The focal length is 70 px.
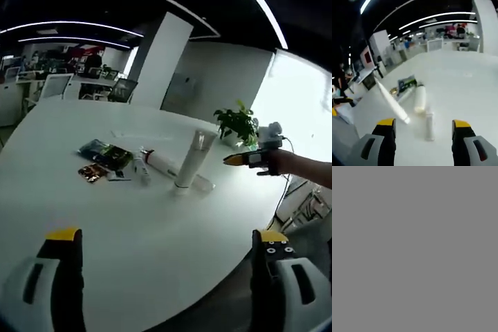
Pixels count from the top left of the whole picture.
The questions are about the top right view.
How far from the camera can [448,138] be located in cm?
14.6

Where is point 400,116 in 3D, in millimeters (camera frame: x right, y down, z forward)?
(-48, 103, 207)

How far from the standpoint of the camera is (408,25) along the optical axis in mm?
3856

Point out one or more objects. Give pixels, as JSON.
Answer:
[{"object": "small clear bottle", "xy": [429, 125]}]

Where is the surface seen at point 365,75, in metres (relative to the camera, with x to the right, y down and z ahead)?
(-0.487, -0.074, 0.595)

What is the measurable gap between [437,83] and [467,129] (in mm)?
317

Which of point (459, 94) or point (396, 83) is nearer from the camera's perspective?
point (459, 94)

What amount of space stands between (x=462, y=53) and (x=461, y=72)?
434 millimetres

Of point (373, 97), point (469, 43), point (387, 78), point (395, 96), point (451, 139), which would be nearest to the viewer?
point (451, 139)

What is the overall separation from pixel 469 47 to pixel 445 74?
1.868 metres

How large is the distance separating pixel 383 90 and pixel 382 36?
16.354 feet

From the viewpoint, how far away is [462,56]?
0.579 meters

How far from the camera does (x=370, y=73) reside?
64.2 centimetres

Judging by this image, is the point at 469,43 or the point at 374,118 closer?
the point at 374,118

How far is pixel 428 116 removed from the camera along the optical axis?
20.6 cm

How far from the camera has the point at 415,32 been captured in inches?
161.09

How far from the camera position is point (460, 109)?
0.206m

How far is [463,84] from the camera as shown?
29.4 centimetres
